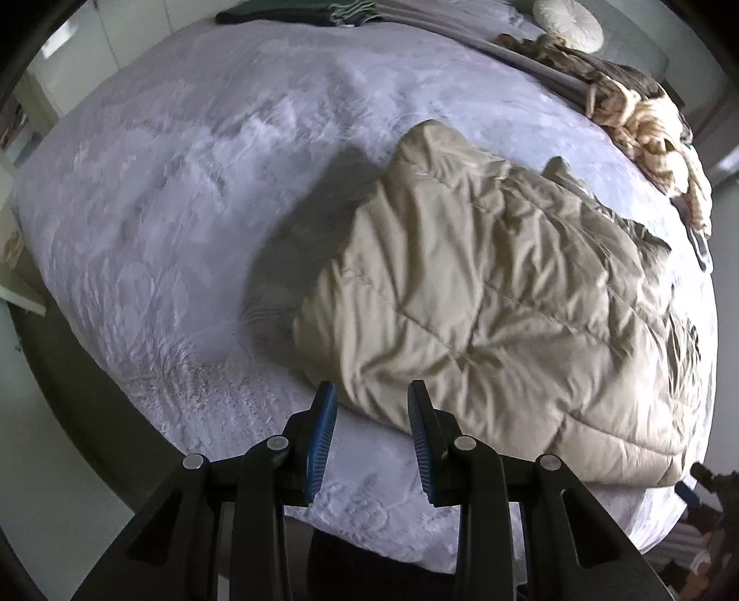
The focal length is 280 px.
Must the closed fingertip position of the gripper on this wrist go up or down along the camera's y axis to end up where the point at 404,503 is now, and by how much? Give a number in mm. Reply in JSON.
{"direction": "down", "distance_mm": 100}

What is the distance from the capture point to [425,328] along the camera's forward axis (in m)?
0.170

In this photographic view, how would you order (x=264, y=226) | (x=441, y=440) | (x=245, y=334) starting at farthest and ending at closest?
(x=264, y=226) → (x=245, y=334) → (x=441, y=440)

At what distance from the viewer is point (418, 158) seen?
0.204m

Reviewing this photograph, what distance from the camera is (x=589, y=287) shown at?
178mm

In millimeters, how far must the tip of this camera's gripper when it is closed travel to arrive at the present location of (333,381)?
35

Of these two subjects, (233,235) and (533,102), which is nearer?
(233,235)

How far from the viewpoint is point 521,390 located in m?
0.156

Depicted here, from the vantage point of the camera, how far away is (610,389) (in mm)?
150

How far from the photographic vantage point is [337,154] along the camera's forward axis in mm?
268

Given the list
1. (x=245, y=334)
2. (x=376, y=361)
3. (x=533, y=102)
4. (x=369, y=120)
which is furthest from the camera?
(x=533, y=102)

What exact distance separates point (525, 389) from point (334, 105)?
36.8 cm

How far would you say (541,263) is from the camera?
0.187 meters

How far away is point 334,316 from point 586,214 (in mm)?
267

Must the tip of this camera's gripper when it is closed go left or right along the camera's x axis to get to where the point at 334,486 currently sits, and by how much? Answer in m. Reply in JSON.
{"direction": "left", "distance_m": 0.025}

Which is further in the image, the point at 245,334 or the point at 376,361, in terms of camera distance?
the point at 245,334

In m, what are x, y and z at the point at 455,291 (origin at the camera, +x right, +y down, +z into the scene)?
(0.055, -0.016, 0.180)

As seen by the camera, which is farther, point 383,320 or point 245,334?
point 245,334

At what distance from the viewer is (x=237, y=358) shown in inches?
7.51

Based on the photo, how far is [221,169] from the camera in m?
0.237

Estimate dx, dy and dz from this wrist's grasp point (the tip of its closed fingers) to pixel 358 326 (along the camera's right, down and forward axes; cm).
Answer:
(-0.6, -2.9, 3.2)

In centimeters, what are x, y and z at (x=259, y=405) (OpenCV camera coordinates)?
(-7.7, 6.2, 18.2)

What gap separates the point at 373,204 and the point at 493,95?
0.411m

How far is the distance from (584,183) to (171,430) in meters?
0.516

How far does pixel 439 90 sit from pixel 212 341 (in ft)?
1.487

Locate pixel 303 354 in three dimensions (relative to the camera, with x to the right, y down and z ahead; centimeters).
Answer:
(-4.0, 2.3, 16.6)

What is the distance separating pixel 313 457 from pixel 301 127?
33.4 cm
